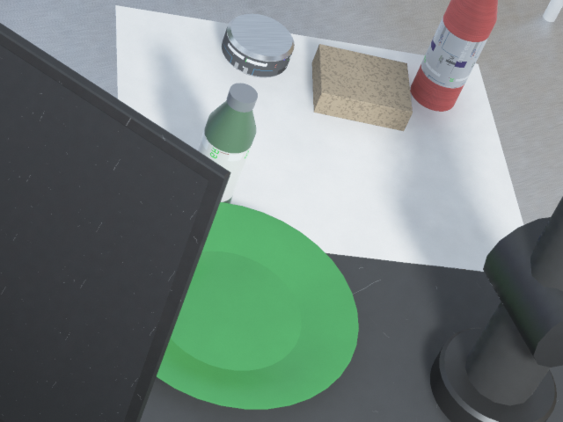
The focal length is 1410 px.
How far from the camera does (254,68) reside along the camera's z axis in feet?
5.53

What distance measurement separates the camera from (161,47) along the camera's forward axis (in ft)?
5.54

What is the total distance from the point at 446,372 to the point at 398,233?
0.722 ft

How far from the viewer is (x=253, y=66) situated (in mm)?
1684

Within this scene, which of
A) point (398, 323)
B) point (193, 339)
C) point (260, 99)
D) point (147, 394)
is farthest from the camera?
point (260, 99)

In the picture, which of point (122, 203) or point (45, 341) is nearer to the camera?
point (122, 203)

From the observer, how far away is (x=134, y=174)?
0.88m

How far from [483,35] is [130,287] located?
84.5cm

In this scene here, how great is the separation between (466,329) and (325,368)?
169 mm

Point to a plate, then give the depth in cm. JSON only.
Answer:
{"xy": [260, 316], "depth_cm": 143.7}

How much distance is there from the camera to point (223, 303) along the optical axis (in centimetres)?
143.6

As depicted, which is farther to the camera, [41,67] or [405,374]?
[405,374]

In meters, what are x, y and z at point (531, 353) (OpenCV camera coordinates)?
(0.236, 0.135, 1.330)

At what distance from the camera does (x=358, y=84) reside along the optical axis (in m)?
1.69

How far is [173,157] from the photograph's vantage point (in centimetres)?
85.8

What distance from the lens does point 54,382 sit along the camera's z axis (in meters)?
1.05

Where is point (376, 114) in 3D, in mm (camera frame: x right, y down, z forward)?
(113, -115, 1688)

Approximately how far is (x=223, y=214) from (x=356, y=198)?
0.18 meters

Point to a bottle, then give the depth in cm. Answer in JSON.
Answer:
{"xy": [231, 134], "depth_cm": 144.7}
